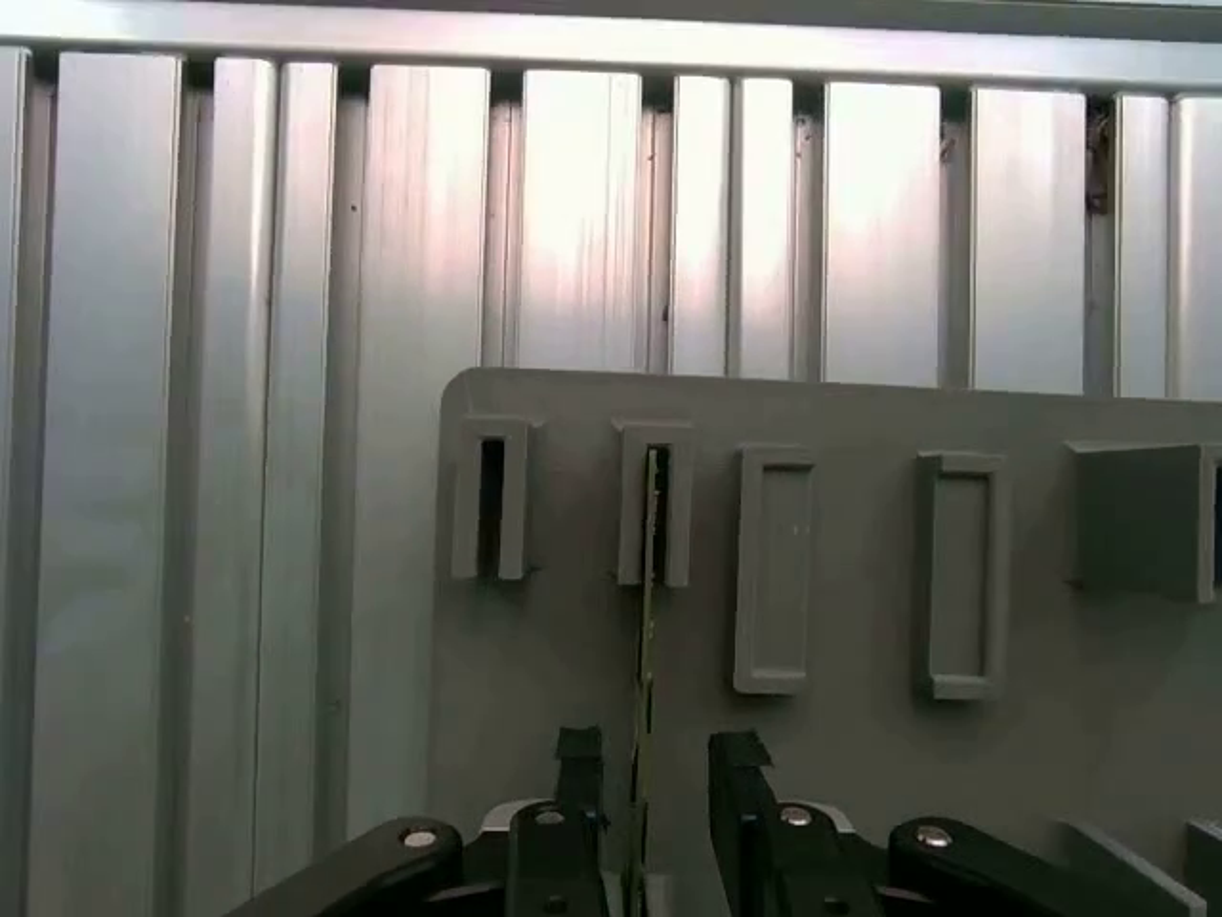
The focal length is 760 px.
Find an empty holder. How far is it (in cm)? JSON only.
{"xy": [774, 570], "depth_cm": 18.0}
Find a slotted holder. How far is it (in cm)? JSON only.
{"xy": [653, 501], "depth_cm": 16.6}
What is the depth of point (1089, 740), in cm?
18.9
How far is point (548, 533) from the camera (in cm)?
18.7
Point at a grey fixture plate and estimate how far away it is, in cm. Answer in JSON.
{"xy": [1070, 767], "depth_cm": 18.9}
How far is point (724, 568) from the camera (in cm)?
18.5
